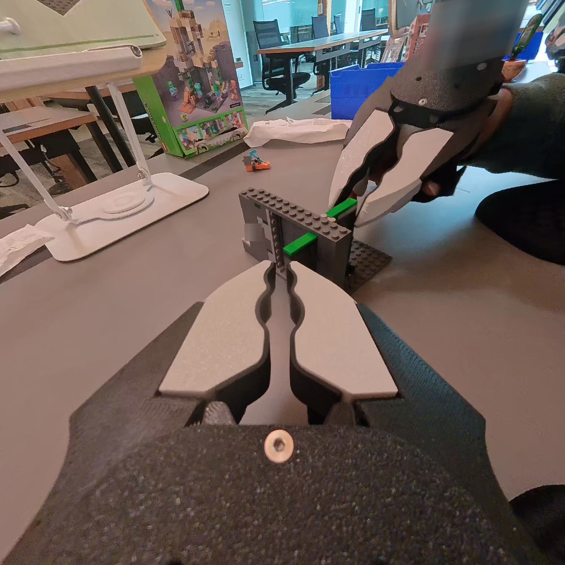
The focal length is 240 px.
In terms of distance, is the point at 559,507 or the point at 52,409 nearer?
the point at 559,507

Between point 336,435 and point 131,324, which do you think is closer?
point 336,435

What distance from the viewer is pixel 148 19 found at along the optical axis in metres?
0.317

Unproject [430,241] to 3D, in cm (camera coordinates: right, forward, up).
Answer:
(16.3, 26.3, 4.6)

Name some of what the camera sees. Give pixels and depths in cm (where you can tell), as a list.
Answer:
- white paper bag (297, 128): 50.2 cm
- dark baseplate (365, 258): 24.8 cm
- lego box (198, 88): 48.4 cm
- grey lego wall (294, 236)

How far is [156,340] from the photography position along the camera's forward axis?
77 millimetres

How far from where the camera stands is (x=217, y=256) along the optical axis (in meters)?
0.278

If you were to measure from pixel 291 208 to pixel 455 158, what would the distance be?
5.01 inches

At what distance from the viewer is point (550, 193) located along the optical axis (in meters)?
0.266

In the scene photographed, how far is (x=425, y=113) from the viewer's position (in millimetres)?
189

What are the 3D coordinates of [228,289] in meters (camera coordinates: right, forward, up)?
(-0.023, 0.102, -0.003)

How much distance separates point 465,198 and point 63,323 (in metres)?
0.479

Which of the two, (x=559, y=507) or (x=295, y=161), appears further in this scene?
(x=295, y=161)

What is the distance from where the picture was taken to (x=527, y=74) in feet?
2.590

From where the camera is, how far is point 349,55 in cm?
361.4

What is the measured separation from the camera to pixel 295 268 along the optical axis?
0.117 m

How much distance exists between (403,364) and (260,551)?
0.055 meters

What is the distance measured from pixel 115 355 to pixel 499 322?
309 millimetres
